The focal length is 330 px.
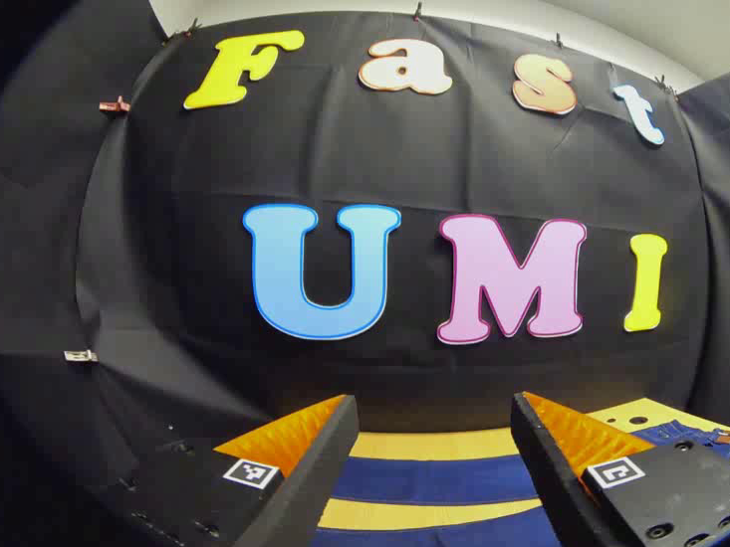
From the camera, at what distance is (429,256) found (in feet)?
2.289

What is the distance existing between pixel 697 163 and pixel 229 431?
1.848 meters

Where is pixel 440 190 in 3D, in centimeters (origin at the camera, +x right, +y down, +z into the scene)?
(16.9, -21.6, 68.9)

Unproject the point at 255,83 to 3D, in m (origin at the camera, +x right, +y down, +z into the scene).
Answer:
(-0.356, -0.603, 0.732)

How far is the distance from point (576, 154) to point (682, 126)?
0.613m

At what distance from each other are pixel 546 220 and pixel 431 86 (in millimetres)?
501

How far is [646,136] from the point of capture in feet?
2.004

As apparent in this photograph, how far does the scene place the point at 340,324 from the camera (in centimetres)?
70.7

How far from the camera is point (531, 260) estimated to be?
661 mm

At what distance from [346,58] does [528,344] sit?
39.68 inches

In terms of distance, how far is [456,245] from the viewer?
0.684 m

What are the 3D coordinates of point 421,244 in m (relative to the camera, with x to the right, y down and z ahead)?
(0.126, -0.074, 0.700)

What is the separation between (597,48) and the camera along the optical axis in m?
0.622

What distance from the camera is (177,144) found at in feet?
2.496

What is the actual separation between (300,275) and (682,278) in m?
1.104

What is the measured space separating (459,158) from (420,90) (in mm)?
251

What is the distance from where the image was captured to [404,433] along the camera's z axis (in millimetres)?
729

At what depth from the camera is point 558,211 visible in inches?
26.11
